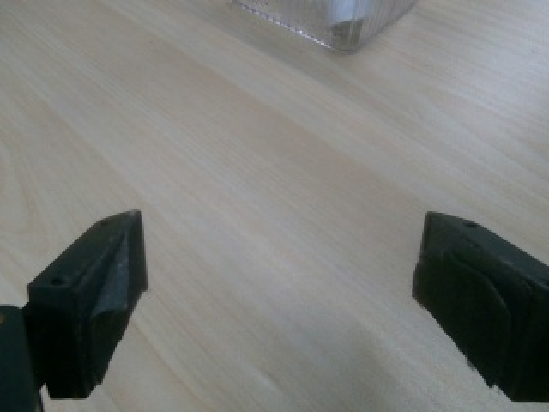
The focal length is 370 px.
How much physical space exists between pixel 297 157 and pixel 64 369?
135 millimetres

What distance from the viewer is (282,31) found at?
23.1 cm

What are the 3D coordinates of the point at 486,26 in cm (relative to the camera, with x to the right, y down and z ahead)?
(12.6, -10.7, 23.1)

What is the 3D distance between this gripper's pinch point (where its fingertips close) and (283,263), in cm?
4.0

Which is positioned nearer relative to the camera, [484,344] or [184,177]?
[484,344]

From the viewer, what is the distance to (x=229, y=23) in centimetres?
23.8

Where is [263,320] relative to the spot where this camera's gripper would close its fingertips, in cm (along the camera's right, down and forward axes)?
(-0.4, 3.5, 2.4)

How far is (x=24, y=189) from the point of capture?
0.169 meters

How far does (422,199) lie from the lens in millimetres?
165

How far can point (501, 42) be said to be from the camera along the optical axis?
0.223m

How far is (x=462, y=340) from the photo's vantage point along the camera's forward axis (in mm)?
84

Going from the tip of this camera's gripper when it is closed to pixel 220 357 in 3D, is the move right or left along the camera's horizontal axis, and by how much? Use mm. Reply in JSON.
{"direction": "left", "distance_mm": 19}

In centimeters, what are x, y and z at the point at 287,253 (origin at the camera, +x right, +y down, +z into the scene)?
(0.5, 1.9, 15.1)

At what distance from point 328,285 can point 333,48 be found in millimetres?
144

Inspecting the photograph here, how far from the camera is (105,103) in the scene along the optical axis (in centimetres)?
19.9

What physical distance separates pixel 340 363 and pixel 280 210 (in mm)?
65

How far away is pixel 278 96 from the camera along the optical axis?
0.200 meters

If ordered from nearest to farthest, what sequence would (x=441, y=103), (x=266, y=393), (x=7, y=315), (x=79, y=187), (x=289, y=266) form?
1. (x=7, y=315)
2. (x=266, y=393)
3. (x=289, y=266)
4. (x=79, y=187)
5. (x=441, y=103)

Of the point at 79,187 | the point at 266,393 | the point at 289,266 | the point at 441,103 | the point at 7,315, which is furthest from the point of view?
the point at 441,103

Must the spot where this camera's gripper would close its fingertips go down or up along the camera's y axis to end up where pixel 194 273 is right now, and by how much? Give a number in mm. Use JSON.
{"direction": "down", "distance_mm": 20}

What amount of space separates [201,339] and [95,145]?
0.373ft

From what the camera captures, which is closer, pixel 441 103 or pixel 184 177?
pixel 184 177

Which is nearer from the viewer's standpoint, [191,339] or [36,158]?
[191,339]

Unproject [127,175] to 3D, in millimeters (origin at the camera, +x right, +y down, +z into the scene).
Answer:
(-70, -14, 172)

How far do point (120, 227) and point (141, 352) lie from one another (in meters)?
0.068

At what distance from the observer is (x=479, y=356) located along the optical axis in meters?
0.079

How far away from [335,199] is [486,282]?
0.302 feet
